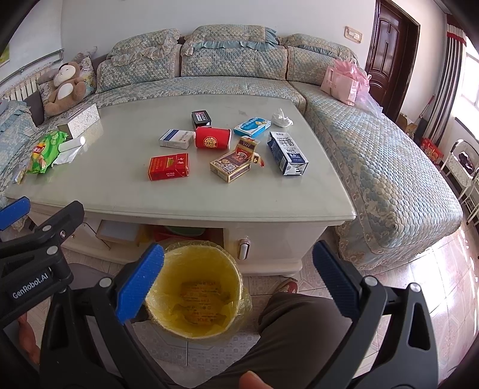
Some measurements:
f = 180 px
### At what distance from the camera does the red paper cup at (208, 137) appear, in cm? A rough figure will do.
43 cm

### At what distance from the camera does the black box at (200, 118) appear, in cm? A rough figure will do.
53 cm

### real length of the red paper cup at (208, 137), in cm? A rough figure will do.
9 cm

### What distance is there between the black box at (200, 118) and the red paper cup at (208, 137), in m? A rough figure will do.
0.15 m

